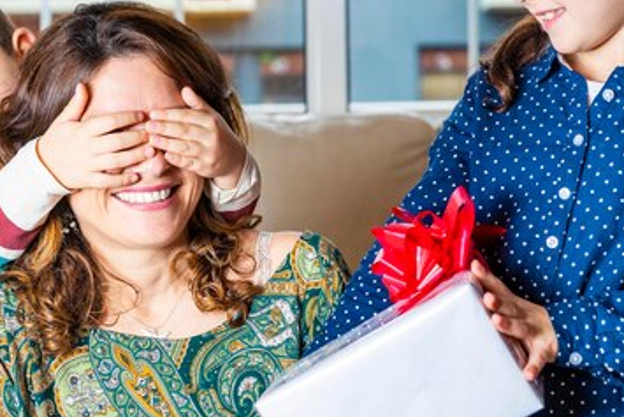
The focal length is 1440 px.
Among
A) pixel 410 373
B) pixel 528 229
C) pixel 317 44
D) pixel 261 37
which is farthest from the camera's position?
pixel 261 37

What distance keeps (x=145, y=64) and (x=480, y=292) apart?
0.49 meters

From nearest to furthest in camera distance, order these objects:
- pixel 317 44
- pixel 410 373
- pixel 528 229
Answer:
pixel 410 373, pixel 528 229, pixel 317 44

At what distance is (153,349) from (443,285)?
41cm

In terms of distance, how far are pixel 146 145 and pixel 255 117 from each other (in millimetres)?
1429

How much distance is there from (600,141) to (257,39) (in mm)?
4116

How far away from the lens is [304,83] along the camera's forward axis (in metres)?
3.51

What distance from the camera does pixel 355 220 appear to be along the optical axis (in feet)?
8.78

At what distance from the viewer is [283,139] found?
273cm

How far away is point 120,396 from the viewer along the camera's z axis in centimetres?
158

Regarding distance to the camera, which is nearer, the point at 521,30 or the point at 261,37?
the point at 521,30

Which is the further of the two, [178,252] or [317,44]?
[317,44]

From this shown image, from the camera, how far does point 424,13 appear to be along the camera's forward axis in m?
10.5

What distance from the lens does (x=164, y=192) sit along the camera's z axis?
156 cm

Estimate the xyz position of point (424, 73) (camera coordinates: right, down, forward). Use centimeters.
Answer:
(73, -87, 925)

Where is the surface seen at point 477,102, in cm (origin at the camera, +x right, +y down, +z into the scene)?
(19, -12, 165)

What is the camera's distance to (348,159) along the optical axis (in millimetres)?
2721

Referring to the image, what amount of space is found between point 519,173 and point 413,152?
121 centimetres

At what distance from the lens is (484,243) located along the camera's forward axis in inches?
61.9

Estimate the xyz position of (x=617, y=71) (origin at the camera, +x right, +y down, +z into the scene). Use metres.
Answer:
(0.32, -0.14, 1.48)

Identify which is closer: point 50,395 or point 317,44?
point 50,395

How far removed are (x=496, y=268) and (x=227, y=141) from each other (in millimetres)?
326

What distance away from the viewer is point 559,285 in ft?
4.90
